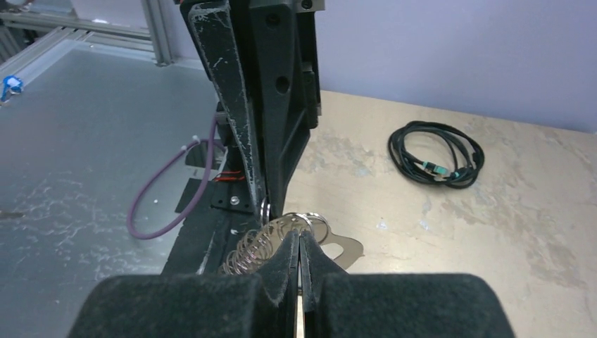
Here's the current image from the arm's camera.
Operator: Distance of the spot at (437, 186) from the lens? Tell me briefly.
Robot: Its depth is about 542 millimeters.
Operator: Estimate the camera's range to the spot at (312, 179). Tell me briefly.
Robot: Its depth is about 523 millimeters.
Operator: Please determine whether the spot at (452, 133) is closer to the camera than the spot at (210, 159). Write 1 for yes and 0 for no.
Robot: 0
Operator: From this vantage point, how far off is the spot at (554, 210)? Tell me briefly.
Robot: That's 534 millimeters.
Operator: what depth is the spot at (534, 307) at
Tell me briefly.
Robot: Estimated at 415 millimeters.
